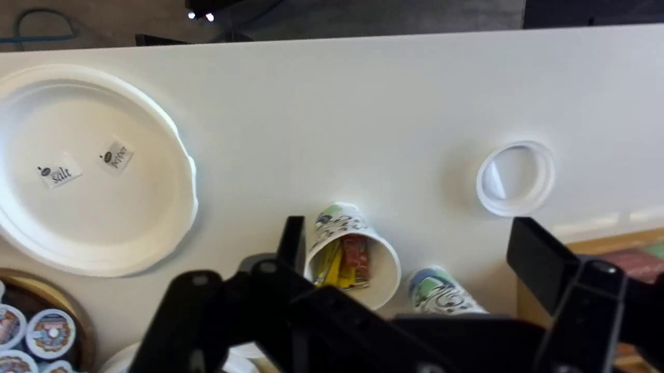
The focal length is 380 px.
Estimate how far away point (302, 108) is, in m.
0.403
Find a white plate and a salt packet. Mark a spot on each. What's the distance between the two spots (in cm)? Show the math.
White plate: pixel (178, 207), depth ≈ 42.0 cm
Salt packet: pixel (58, 170), depth ≈ 40.5 cm
Gap across the image ≈ 12.7 cm
Depth gap = 42.0 - 40.5 = 1.5 cm
Distance = √(gap across the image² + depth gap²) = √(12.7² + 1.5²) = 12.8 cm
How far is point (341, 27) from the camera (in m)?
1.240
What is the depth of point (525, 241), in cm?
14.6
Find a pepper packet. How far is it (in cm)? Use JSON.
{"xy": [117, 155], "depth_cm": 40.5}
